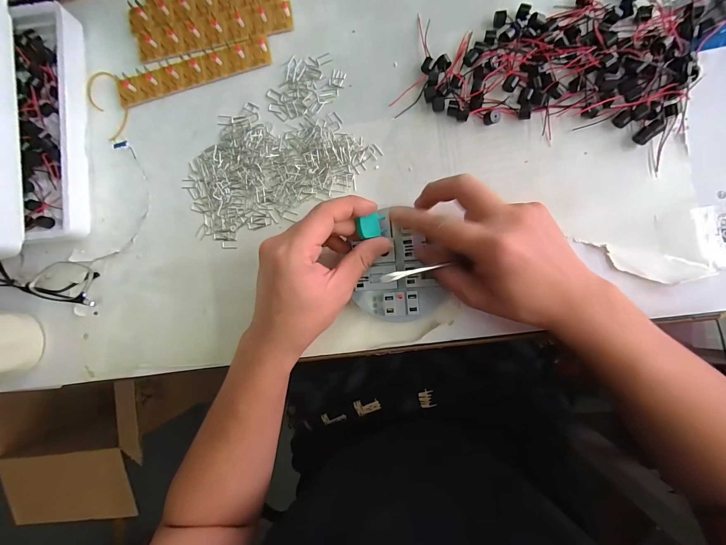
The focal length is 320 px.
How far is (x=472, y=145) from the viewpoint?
300mm

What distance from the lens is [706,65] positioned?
0.914 feet

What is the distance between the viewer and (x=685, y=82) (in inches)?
10.16

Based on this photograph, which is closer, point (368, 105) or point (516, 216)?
point (516, 216)

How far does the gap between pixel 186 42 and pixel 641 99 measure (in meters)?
0.43

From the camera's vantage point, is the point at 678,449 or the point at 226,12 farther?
the point at 226,12

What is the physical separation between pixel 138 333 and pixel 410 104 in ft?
1.18

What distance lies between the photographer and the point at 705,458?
0.24 m

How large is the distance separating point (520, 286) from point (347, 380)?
275 millimetres

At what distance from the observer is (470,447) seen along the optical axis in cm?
32.9

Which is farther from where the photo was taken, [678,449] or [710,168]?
[710,168]

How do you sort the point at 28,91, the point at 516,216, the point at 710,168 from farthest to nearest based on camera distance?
the point at 28,91, the point at 710,168, the point at 516,216

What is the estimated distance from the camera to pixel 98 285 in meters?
0.33

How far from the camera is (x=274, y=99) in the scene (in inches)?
12.78

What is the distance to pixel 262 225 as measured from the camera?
325 millimetres

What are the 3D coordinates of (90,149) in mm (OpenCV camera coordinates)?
(-288, -130, 341)

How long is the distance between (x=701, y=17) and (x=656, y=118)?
0.09 m

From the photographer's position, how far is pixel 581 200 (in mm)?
289

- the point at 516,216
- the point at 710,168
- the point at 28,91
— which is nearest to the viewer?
the point at 516,216

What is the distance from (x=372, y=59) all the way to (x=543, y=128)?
0.17m

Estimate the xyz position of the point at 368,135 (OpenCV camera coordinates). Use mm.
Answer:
(6, -132, 312)

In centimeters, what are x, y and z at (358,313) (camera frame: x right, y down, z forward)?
(-0.4, 3.8, 29.8)

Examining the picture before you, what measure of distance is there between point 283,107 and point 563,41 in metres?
0.26
